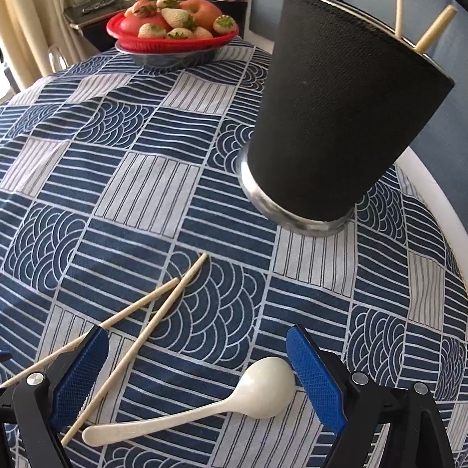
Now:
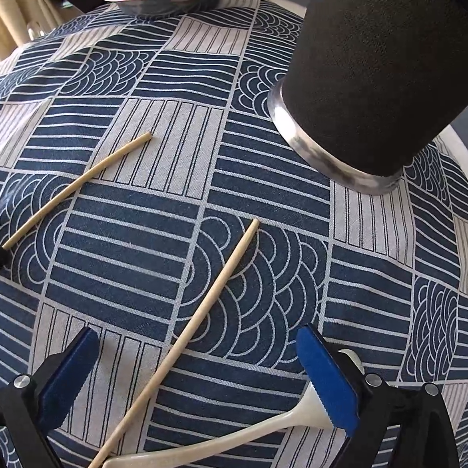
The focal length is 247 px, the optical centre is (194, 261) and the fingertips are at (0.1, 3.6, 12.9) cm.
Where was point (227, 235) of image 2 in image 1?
[188, 265]
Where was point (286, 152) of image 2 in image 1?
[243, 203]
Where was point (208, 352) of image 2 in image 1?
[167, 347]
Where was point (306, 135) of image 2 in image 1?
[262, 191]
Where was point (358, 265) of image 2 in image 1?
[292, 293]
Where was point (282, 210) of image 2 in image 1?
[233, 249]
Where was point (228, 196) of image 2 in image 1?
[193, 236]
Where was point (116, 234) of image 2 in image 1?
[111, 259]
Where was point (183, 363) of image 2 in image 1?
[147, 354]
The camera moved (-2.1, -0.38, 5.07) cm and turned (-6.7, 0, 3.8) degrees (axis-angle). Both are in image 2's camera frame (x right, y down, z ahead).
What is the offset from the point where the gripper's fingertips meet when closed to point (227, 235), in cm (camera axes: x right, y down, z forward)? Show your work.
In image 1: (188, 265)
Lens distortion: small
Corrected for the turn = (188, 265) rotated by (6.7, 0, -3.8) degrees = (187, 236)
Shift in x = 187 - 227 = -40 px
Pixels from centre = 187 - 194 = -7 px
Depth = (focal length × move right - pixels from centre × move ahead) / shift = (247 × (-2.1) - (-7) × 5.07) / (-40) = (-518.7 - (-35.49)) / (-40) = -483.21 / (-40) = 12.1 cm
Right of the camera = (x - centre x) × depth / focal length = (227 - 194) × 12.1 / 247 = 1.6 cm
Down from the camera = (y - centre y) × depth / focal length = (235 - 261) × 12.1 / 247 = -1.3 cm
From the fingertips = (right, down, depth) - fingertips = (1.6, -1.3, 12.1) - (0.1, 3.6, 12.9) = (1.5, -4.9, -0.8) cm
Is that point where the fingertips would close? no
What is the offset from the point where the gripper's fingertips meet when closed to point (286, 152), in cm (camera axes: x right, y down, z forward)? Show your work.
In image 1: (243, 203)
Lens distortion: too large to triangulate
Estimated depth ≈ 13.4 cm
Right of the camera ≈ 5.7 cm
Down from the camera ≈ -6.7 cm
From the fingertips = (right, down, depth) - fingertips = (5.7, -6.7, 13.4) - (0.1, 3.6, 12.9) = (5.6, -10.3, 0.5) cm
Is that point where the fingertips would close? no
